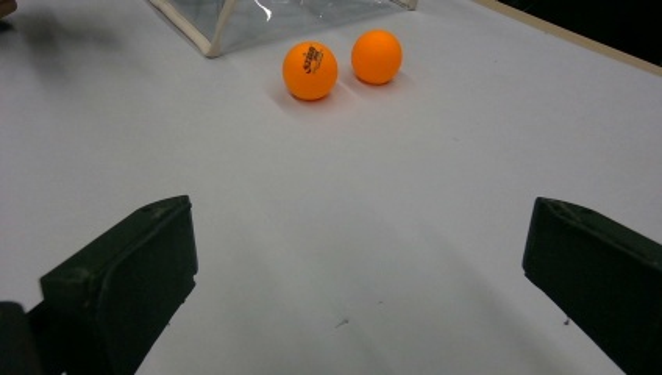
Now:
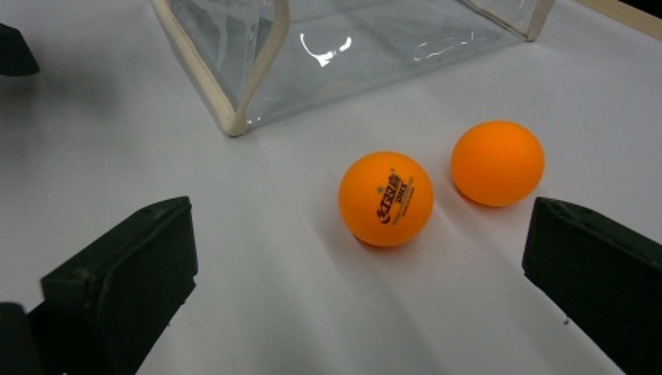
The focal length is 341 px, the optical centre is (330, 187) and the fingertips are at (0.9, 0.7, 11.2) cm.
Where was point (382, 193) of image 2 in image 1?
[305, 56]
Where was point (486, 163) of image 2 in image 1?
[368, 51]
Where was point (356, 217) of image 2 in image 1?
[292, 76]
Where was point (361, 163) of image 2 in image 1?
[294, 48]
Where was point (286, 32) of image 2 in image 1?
out of view
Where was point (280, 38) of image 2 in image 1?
out of view
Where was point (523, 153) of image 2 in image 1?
[390, 47]
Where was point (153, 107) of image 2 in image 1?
[150, 44]
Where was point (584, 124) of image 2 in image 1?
[441, 51]
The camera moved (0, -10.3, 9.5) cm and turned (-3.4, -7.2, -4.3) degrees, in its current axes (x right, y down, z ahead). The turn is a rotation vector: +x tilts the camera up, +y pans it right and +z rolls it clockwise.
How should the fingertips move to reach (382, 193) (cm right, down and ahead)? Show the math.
Match in image 1: (305, 56)
Lens distortion: small
With the camera's turn undone = (305, 56) rotated by (3.4, 7.2, 4.3) degrees = (359, 32)
Disparity in y = 32 - 193 = -161 px
Pixels from centre = 32 - 187 = -155 px
Depth = (focal length * move down - pixels from centre * move ahead) / disparity = (341 * (-10.3) - (-155) * 9.5) / (-161) = (-3512.3 - (-1472.5)) / (-161) = -2039.8 / (-161) = 12.7 cm
Right of the camera = (x - centre x) * depth / focal length = (382 - 330) * 12.7 / 341 = 1.9 cm
Down from the camera = (y - centre y) * depth / focal length = (193 - 187) * 12.7 / 341 = 0.2 cm
Offset = (right, down, depth) - fingertips = (1.9, 0.2, 12.7) - (0.9, 0.7, 11.2) = (1.0, -0.5, 1.5) cm
If I closed now, would that point be between the fingertips? no
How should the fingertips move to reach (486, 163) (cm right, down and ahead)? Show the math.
Match in image 1: (368, 51)
Lens distortion: small
With the camera's turn undone = (368, 51) rotated by (3.4, 7.2, 4.3) degrees = (425, 28)
Disparity in y = 28 - 163 = -135 px
Pixels from centre = 28 - 187 = -159 px
Depth = (focal length * move down - pixels from centre * move ahead) / disparity = (341 * (-10.3) - (-159) * 9.5) / (-135) = (-3512.3 - (-1510.5)) / (-135) = -2001.8 / (-135) = 14.8 cm
Right of the camera = (x - centre x) * depth / focal length = (486 - 330) * 14.8 / 341 = 6.8 cm
Down from the camera = (y - centre y) * depth / focal length = (163 - 187) * 14.8 / 341 = -1.0 cm
Offset = (right, down, depth) - fingertips = (6.8, -1.0, 14.8) - (0.9, 0.7, 11.2) = (5.9, -1.7, 3.6) cm
If I closed now, would that point be between the fingertips? no
